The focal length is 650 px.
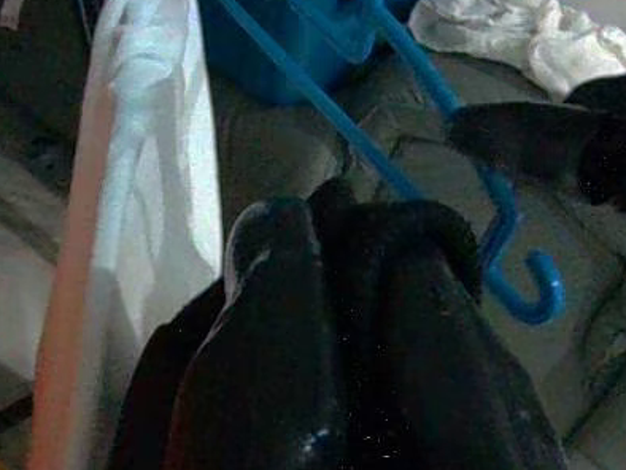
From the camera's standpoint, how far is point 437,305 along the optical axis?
0.066 meters

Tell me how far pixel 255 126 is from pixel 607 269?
436mm

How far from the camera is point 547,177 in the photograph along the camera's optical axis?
233 millimetres

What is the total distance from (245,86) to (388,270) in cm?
74.9

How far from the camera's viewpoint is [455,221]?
0.267 feet

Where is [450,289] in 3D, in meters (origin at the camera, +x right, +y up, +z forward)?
(0.014, -0.006, 0.069)

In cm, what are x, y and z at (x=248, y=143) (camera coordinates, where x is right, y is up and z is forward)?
(-8.4, 11.8, 82.1)

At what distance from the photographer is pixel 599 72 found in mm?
655

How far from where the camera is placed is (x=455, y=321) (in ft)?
0.213

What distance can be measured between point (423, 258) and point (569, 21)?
0.701 metres

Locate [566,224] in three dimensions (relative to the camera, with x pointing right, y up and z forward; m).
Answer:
(0.264, 0.011, 0.678)

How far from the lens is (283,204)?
0.277 ft

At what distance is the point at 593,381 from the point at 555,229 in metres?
0.177

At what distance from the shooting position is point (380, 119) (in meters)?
0.748

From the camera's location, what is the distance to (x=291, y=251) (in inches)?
2.91

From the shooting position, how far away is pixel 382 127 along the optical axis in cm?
75.2
